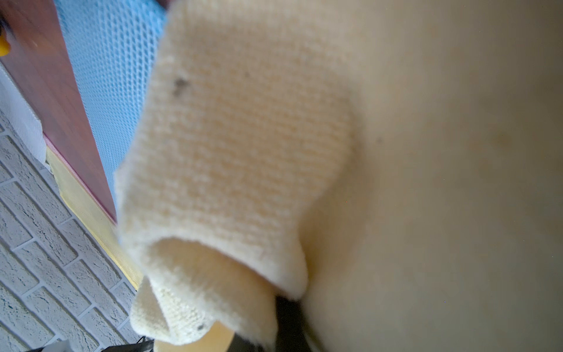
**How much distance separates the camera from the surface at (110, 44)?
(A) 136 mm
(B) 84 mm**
B

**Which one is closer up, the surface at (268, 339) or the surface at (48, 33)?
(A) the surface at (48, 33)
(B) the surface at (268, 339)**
B

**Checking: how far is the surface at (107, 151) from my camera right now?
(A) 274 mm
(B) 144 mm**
B

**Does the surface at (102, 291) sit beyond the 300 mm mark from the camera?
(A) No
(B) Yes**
B

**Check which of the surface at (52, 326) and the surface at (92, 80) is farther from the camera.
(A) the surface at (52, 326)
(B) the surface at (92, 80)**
A

